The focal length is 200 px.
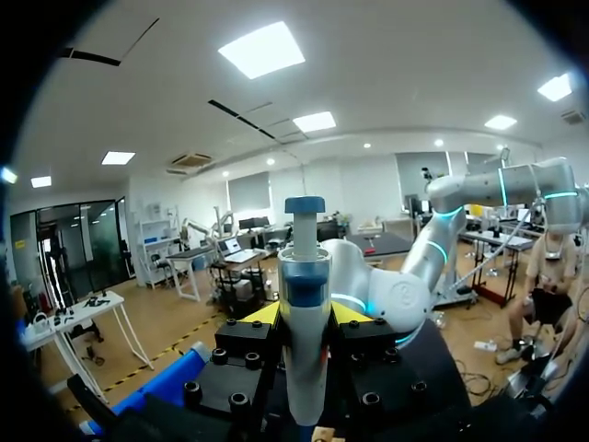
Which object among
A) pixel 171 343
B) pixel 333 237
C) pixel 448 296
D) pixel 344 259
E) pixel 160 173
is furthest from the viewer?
pixel 160 173

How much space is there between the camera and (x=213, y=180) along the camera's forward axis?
5407 mm

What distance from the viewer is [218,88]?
152.2cm

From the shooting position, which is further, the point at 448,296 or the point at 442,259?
the point at 448,296

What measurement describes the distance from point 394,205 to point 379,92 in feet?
11.458

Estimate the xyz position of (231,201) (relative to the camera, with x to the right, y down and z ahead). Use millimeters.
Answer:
(-2377, -953, 6043)

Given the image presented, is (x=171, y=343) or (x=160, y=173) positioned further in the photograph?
(x=160, y=173)

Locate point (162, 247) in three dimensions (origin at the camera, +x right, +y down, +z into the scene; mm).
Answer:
(-3385, 403, 3767)

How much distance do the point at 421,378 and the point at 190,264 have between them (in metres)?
3.128

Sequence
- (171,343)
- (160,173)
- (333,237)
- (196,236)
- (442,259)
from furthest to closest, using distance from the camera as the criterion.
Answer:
(196,236) → (160,173) → (333,237) → (171,343) → (442,259)

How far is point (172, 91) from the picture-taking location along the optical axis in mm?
1267

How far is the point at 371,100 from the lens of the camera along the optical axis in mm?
2160

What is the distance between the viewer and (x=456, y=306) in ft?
5.232

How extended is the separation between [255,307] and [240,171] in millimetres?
4025

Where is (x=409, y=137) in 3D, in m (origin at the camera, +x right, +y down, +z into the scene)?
(2.225, -1.968, 3.381)

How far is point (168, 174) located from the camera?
156.08 inches

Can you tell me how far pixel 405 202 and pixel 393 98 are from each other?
130.27 inches

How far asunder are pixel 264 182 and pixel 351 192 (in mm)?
2549

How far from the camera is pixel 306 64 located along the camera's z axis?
1.390 metres

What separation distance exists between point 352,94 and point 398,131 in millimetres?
1636

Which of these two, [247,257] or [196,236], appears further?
[196,236]

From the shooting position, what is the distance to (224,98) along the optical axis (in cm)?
174.8

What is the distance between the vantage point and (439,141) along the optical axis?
11.115 ft
